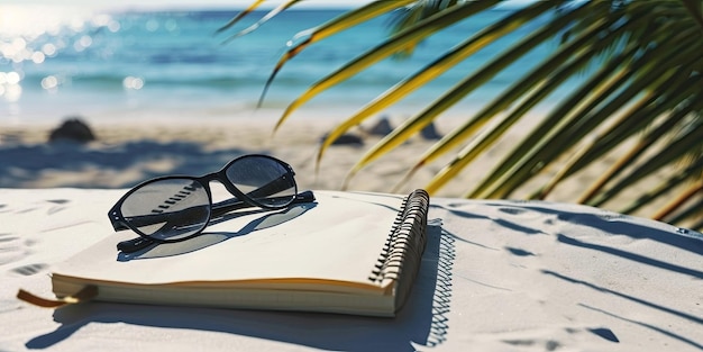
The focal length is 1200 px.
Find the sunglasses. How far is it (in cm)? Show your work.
Location: (195, 199)
Opposite edges: (112, 224), (294, 172)
Size in the image = √((294 − 112)² + (224 − 172)²) = 189 px
Real size ≈ 13.1 cm
Depth = focal length × real size / size in the image = 1200 × 13.1 / 189 = 83.2 cm
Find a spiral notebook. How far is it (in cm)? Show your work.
Location: (270, 261)
Opposite edges: (20, 295), (425, 241)
Size in the image = √((425 − 20)² + (295 − 241)²) = 409 px
Real size ≈ 24.5 cm
Depth = focal length × real size / size in the image = 1200 × 24.5 / 409 = 71.9 cm
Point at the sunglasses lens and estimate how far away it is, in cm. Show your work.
Location: (167, 209)
Opposite edges: (122, 213), (209, 206)
Size in the image = √((209 − 122)² + (213 − 206)²) = 87 px
Real size ≈ 5.9 cm
Depth = focal length × real size / size in the image = 1200 × 5.9 / 87 = 81.4 cm
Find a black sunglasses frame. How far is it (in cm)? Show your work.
Location: (213, 208)
Opposite edges: (108, 215), (294, 181)
Size in the image = √((294 − 108)² + (215 − 181)²) = 189 px
Real size ≈ 13.8 cm
Depth = focal length × real size / size in the image = 1200 × 13.8 / 189 = 87.6 cm
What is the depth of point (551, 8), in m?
1.021
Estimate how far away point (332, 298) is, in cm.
68.9
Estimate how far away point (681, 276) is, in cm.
78.5
